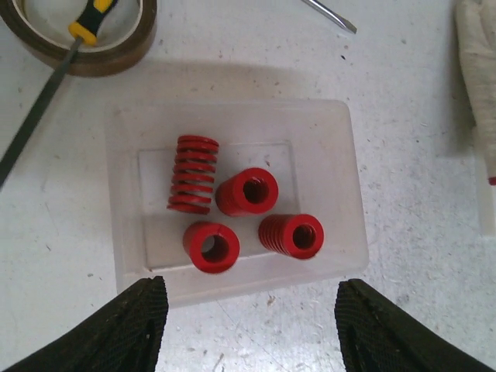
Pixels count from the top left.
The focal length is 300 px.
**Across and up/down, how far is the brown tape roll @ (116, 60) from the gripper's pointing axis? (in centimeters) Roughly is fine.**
10 centimeters left, 6 centimeters up

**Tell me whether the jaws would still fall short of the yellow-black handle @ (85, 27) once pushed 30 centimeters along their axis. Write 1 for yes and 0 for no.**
0

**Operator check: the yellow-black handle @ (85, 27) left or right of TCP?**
left

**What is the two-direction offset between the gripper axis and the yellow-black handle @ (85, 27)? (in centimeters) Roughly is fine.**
11 centimeters left, 8 centimeters up

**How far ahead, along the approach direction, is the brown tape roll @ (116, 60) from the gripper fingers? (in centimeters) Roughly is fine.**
15 centimeters

